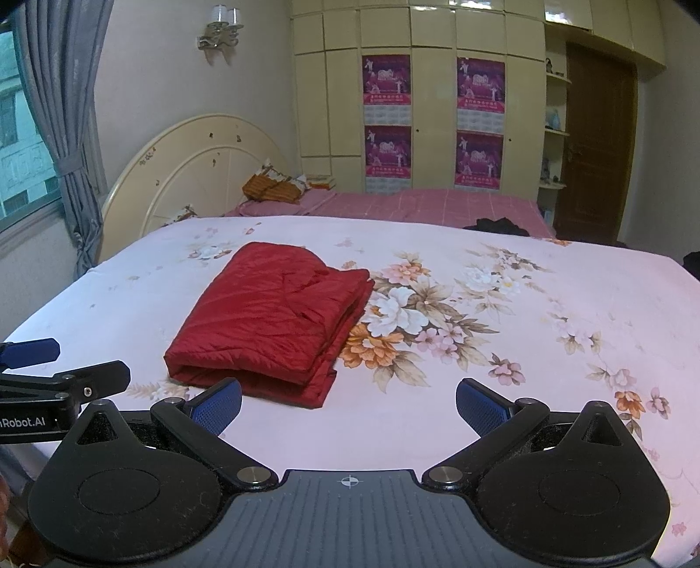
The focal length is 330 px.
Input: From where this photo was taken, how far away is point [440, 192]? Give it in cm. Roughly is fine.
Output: Approximately 227 cm.
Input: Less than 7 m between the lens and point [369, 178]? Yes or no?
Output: Yes
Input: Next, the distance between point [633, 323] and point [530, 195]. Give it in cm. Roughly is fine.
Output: I get 257 cm.
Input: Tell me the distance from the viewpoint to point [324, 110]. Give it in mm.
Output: Roughly 2596 mm.
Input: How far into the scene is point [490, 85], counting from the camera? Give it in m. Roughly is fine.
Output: The depth is 2.11 m.
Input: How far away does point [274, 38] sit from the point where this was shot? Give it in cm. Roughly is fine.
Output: Estimated at 200 cm.
